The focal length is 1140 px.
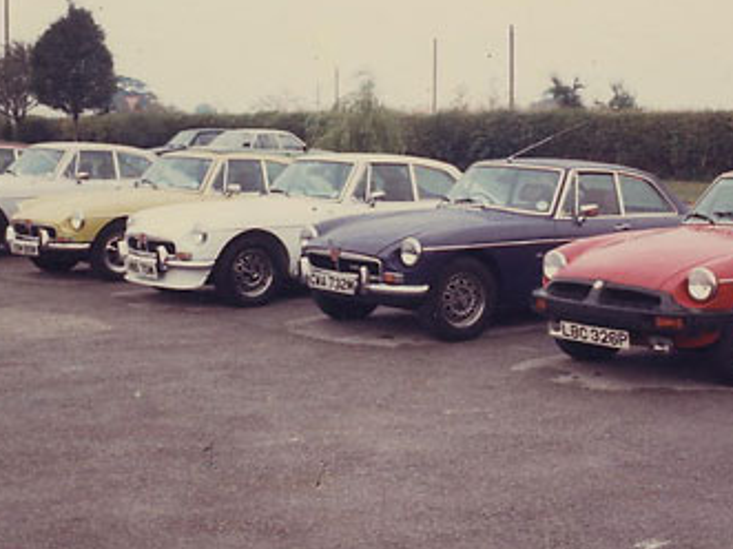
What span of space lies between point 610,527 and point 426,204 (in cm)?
702

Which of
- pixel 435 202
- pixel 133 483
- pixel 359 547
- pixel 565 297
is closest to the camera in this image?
pixel 359 547

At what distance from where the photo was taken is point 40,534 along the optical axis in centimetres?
474

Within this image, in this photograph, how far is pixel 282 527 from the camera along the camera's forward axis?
484cm

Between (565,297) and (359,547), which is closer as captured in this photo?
(359,547)

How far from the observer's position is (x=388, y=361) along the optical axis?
8550 mm

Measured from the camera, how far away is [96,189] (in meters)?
15.4

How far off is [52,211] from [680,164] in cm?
2618

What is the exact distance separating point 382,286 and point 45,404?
3.13 meters

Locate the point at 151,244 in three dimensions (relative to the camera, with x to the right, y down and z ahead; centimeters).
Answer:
(-213, -30, 1128)

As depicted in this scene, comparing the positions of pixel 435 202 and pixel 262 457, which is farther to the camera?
pixel 435 202

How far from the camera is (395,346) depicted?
9.24 meters

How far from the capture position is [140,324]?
10.2 meters

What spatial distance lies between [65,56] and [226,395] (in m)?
55.3

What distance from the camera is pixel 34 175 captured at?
52.0ft

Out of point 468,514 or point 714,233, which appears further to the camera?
point 714,233

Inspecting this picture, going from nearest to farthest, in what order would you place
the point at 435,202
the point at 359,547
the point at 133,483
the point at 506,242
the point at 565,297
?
the point at 359,547 < the point at 133,483 < the point at 565,297 < the point at 506,242 < the point at 435,202

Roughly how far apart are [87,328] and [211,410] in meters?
3.33

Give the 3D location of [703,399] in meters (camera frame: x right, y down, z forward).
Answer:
(2.19, 0.81, 7.35)

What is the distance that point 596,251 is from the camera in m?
8.47

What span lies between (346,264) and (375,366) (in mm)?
1468

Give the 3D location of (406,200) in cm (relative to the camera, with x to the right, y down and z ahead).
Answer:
(41, -77, 1169)

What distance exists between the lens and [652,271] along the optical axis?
771cm
